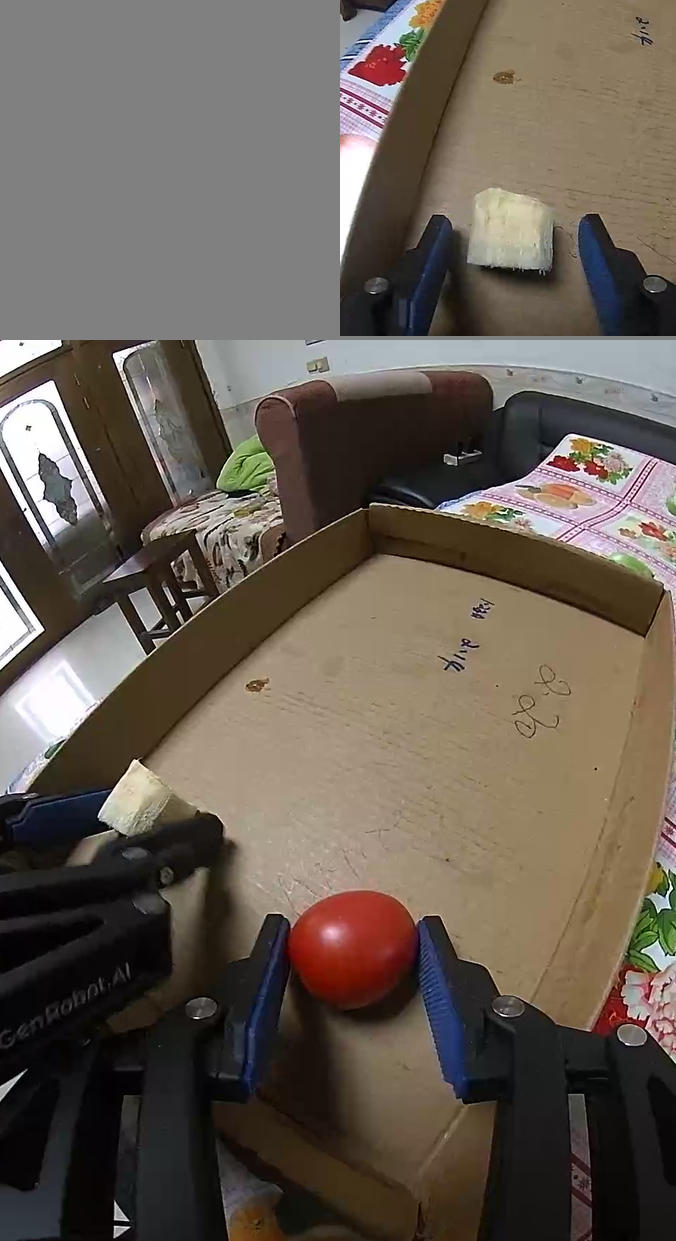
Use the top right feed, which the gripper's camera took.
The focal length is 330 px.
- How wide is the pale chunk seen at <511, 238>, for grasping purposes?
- ~28 millimeters
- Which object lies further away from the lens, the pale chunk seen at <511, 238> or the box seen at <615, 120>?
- The box
